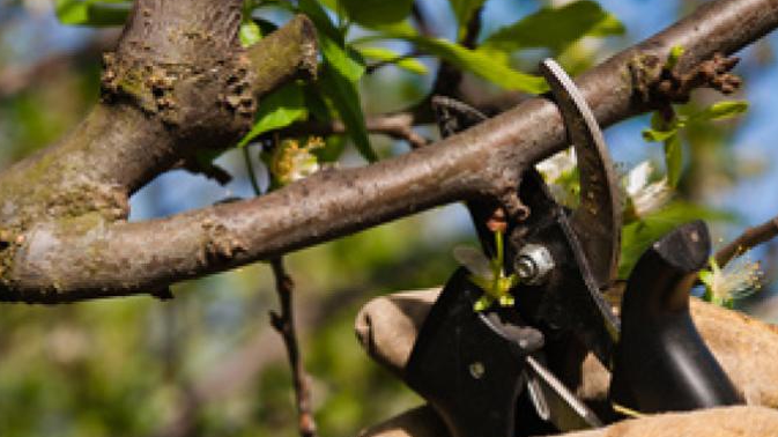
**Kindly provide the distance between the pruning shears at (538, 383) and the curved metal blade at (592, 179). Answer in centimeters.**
5.4 centimeters

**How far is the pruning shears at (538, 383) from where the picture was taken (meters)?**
0.471 meters

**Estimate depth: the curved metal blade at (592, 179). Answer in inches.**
17.8 inches

